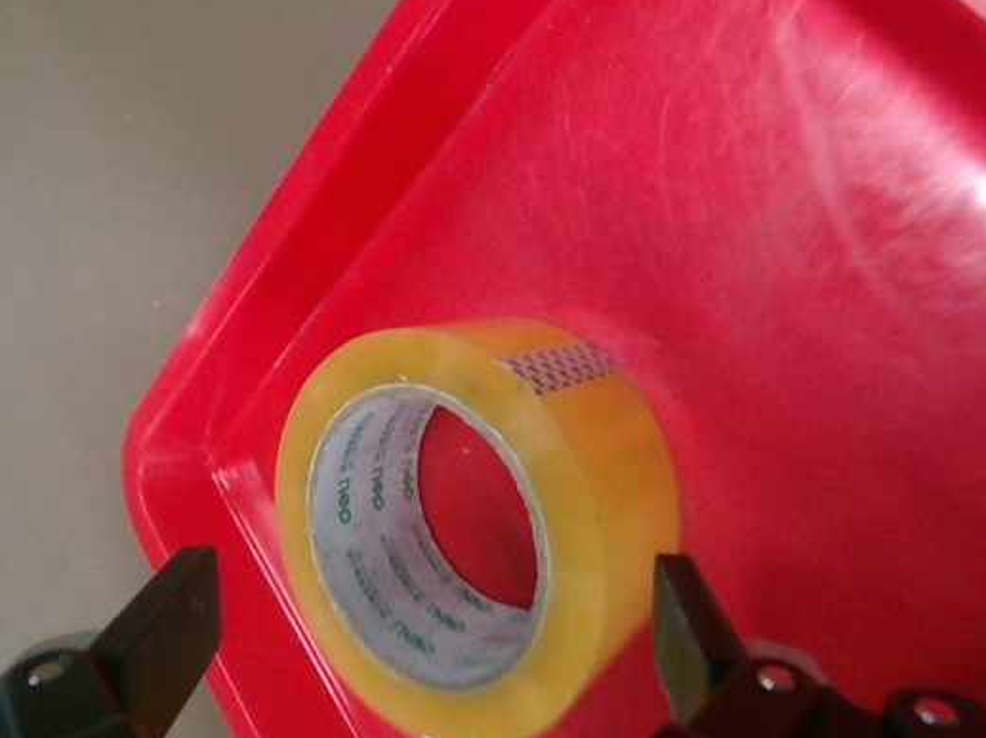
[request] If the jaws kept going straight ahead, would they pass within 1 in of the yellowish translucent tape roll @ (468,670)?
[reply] no
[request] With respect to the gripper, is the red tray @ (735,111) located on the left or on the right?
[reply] To reach the red tray @ (735,111), the hand has to go right.
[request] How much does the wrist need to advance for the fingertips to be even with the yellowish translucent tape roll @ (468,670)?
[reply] Moving straight along its axis, the tool tip reaches the level of the yellowish translucent tape roll @ (468,670) after 3.1 cm.
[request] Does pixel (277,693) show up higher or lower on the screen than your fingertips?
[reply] In the picture, pixel (277,693) appears lower than the fingertips.
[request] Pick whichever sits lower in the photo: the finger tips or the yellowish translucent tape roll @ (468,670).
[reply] The yellowish translucent tape roll @ (468,670) is lower in the photo.
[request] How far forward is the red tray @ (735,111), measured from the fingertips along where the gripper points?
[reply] The fingertips would draw even with the red tray @ (735,111) after a forward move of 4.1 cm.
